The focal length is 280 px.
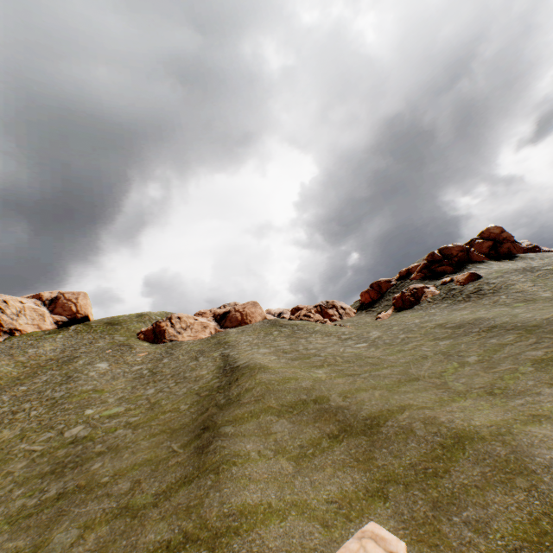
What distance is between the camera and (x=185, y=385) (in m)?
24.7

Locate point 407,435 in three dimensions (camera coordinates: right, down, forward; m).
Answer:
(4.96, 6.01, 10.48)

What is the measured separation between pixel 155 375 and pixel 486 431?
99.5 ft

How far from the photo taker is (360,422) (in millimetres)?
12086

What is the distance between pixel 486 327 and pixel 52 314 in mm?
84397

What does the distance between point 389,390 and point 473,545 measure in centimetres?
871

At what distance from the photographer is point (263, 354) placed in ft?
88.6

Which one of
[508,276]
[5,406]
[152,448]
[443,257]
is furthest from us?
[443,257]

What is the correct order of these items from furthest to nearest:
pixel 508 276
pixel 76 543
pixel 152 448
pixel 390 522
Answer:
pixel 508 276 > pixel 152 448 > pixel 76 543 > pixel 390 522

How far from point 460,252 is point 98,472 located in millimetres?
53097

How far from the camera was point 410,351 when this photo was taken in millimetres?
21812

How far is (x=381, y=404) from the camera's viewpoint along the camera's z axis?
1313 cm

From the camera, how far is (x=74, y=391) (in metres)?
28.3

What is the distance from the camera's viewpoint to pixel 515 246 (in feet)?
161

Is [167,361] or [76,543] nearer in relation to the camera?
[76,543]

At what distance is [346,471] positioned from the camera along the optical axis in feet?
31.9

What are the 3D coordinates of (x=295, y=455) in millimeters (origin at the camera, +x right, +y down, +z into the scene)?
(746, 7204, 11109)

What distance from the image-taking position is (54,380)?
1268 inches

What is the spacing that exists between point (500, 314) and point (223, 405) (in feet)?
77.4

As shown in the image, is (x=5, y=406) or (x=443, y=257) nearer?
(x=5, y=406)

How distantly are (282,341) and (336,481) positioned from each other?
23808mm

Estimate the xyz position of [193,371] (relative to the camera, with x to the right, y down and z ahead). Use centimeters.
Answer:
(-867, 984, 2877)

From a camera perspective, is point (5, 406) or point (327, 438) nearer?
point (327, 438)
